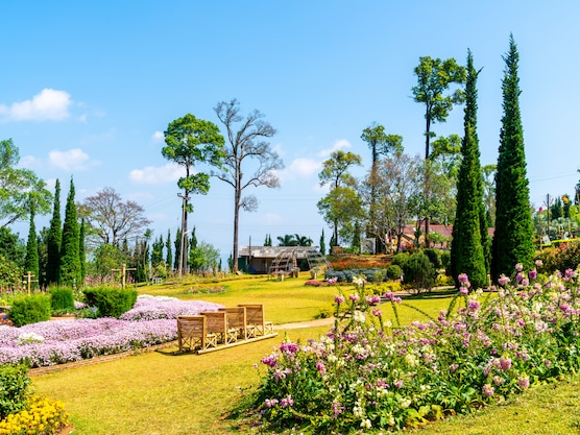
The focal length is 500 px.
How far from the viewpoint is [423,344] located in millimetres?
5942

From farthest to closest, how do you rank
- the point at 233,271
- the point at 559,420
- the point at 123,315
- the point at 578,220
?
the point at 233,271
the point at 578,220
the point at 123,315
the point at 559,420

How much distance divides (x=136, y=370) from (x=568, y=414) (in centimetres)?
755

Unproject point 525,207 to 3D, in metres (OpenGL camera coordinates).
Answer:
(8.24, 0.37, -17.71)

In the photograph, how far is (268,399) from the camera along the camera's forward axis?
20.1 feet

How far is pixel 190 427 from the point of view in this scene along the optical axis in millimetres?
6266

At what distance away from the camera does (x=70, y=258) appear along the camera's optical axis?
92.8 ft

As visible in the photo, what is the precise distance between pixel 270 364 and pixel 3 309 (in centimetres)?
1436

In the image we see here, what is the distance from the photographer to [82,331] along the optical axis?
39.9ft

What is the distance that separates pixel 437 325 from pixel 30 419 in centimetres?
505

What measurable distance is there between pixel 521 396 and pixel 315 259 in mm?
30061

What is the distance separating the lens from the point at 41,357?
1020 centimetres

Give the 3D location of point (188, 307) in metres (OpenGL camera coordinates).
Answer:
(-2.91, -2.57, -14.33)

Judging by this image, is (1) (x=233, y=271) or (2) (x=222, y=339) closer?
(2) (x=222, y=339)

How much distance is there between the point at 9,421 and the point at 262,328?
23.4 feet

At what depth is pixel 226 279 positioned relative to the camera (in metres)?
32.7

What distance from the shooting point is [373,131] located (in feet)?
141

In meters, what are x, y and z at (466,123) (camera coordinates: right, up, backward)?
(7.03, 3.73, -20.07)

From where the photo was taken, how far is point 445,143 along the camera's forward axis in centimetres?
3824

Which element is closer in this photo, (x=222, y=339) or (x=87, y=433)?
(x=87, y=433)

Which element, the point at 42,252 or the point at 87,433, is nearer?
the point at 87,433

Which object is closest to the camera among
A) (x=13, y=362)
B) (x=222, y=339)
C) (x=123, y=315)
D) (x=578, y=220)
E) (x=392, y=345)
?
(x=392, y=345)

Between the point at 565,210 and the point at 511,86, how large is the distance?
1785 inches
